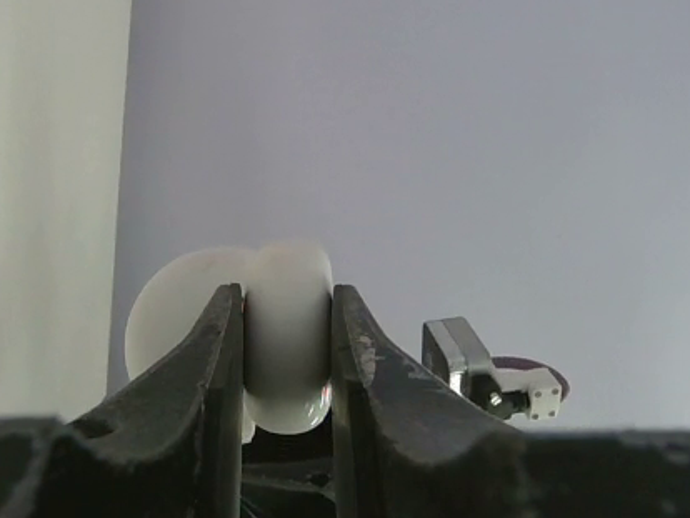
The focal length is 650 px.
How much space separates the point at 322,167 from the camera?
2.589 ft

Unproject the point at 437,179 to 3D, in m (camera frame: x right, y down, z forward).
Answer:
(0.113, -0.100, 0.810)

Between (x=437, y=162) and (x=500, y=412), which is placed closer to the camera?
(x=500, y=412)

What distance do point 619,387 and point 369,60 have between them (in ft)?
1.772

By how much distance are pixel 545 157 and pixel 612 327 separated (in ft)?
0.798

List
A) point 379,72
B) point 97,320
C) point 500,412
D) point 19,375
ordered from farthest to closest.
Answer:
point 379,72 → point 97,320 → point 19,375 → point 500,412

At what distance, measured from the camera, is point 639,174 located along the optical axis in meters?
0.840

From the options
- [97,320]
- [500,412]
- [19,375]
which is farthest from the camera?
[97,320]

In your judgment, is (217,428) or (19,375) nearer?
(217,428)

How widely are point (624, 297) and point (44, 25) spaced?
755mm

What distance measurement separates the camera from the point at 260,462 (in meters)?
0.344

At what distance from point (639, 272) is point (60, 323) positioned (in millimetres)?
703

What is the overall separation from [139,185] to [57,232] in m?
0.281

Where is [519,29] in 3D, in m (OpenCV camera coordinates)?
(0.211, -0.279, 0.784)

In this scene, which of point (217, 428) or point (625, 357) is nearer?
point (217, 428)

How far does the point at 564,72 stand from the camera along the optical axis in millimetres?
802

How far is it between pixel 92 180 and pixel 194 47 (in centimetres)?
24.2

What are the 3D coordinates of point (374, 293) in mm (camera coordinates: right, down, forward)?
(36, 43, 830)

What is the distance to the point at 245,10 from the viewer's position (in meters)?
0.740

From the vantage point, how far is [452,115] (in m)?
0.796

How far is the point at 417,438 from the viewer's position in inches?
2.75

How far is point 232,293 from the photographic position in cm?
13.3

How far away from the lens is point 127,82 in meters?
0.740
